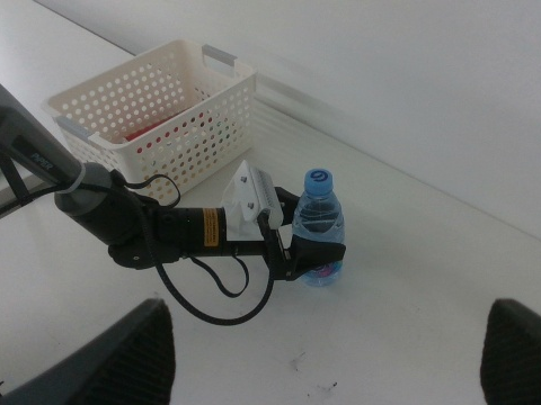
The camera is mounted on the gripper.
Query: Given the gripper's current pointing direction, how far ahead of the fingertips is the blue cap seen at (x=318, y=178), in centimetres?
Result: 42.1
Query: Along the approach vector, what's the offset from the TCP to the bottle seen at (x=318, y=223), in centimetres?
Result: 41.7
